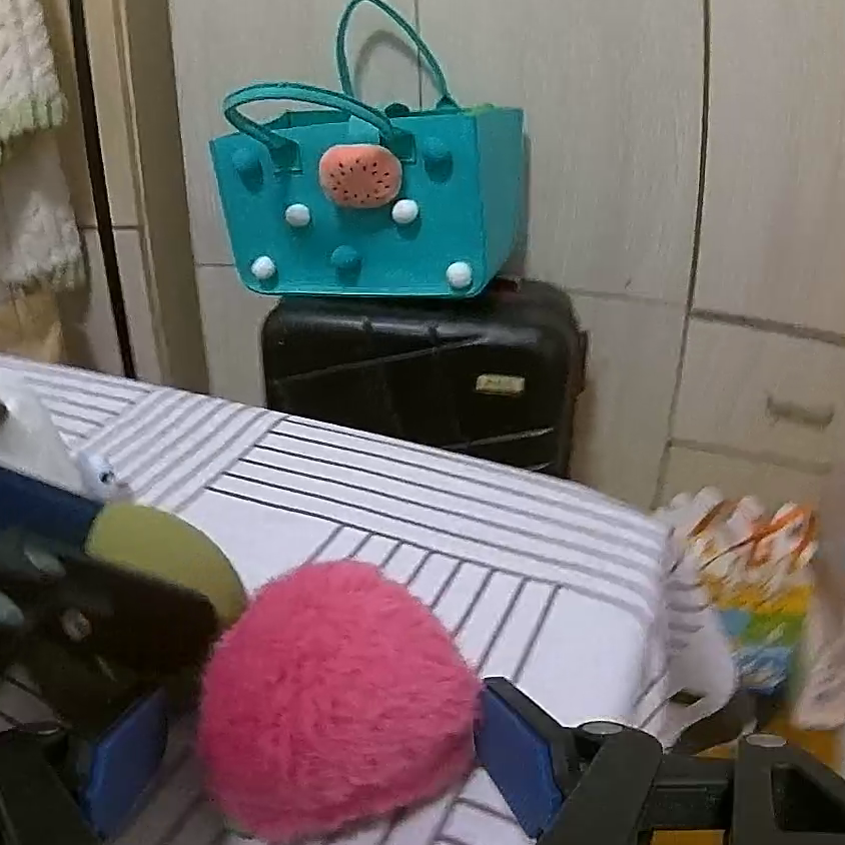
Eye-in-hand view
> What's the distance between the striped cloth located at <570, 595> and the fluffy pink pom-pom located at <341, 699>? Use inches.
~3.7 inches
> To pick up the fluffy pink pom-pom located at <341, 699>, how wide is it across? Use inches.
~2.1 inches
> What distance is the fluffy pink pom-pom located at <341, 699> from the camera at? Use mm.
~133 millimeters
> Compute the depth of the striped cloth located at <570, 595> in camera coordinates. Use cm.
~20.0 centimeters
